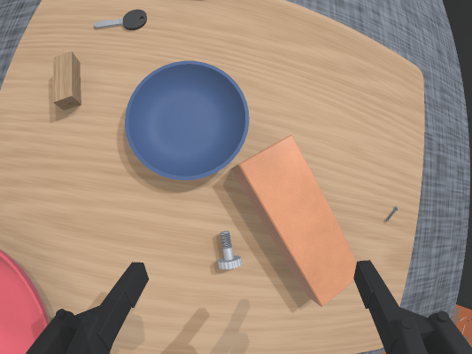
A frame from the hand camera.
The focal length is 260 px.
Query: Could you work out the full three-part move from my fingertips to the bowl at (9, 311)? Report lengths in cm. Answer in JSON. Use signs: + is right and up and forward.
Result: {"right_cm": -23.4, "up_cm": -7.8, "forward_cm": 0.4}
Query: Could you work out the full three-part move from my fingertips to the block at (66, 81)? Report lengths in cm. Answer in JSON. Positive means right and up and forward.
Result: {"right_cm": -14.8, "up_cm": 10.1, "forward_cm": 8.5}
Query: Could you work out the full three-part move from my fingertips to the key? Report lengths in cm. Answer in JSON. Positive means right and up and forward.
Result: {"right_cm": -11.9, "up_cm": 15.5, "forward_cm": 13.8}
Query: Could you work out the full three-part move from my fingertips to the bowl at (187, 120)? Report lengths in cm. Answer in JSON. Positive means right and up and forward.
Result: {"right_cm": -5.6, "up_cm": 5.5, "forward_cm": 11.9}
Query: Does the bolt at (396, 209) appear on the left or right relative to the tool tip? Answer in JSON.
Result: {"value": "right"}
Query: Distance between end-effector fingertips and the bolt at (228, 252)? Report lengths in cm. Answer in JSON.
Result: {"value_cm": 9.5}
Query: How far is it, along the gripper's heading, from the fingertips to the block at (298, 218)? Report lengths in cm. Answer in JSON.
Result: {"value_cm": 8.9}
